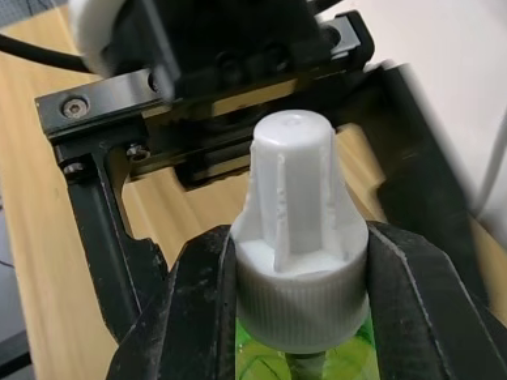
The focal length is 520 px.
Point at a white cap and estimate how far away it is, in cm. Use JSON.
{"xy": [298, 233], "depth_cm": 8.6}
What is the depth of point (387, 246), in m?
0.082
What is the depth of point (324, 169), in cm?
8.4
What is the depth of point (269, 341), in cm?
9.4
